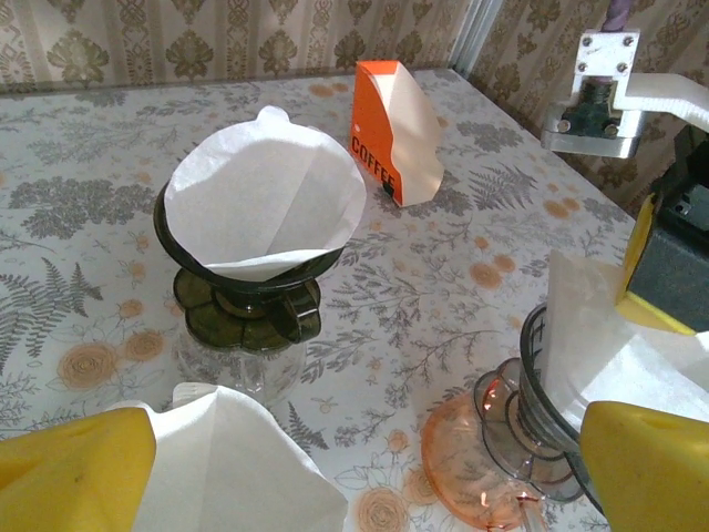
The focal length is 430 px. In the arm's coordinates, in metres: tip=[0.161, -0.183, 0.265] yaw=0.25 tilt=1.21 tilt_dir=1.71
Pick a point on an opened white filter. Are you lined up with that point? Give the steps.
Opened white filter: pixel (264, 205)
Where the gripper would land if lowered straight down: (308, 511)
Error right in the image ≈ -0.038 m
Error up in the image ≈ 0.172 m
Image right, in the arm's axes = (cos(yaw), sin(yaw)) = (cos(0.25), sin(0.25)) = (0.969, 0.247)
Image up, in the arm's axes = (-sin(yaw), cos(yaw)) = (-0.247, 0.969)
Move = error right * image right + error up * image up = -0.038 * (0.969, 0.247) + 0.172 * (-0.247, 0.969) = (-0.079, 0.157) m
Goal = tip + move = (0.161, -0.183) + (-0.079, 0.157) = (0.082, -0.026) m
Length of the move = sqrt((-0.079)^2 + 0.157^2) = 0.176 m
Lined up (within 0.02 m)? 0.176 >= 0.02, so no
